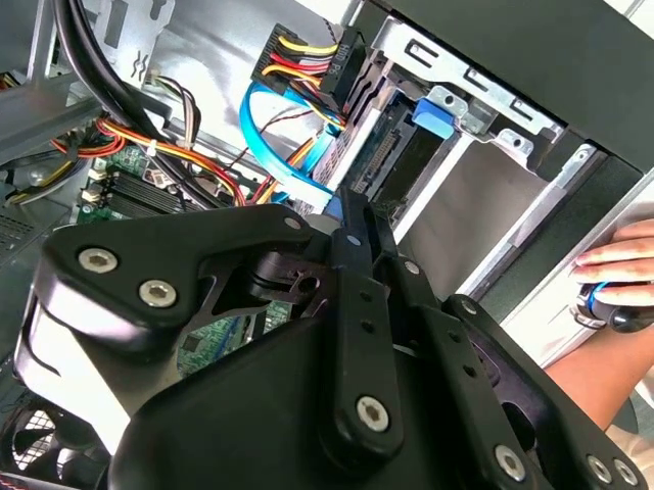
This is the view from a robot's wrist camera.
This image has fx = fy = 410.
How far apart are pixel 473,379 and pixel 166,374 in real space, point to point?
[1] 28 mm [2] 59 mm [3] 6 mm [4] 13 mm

2

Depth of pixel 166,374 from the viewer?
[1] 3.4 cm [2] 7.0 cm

2

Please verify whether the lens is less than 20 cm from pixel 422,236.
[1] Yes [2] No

2

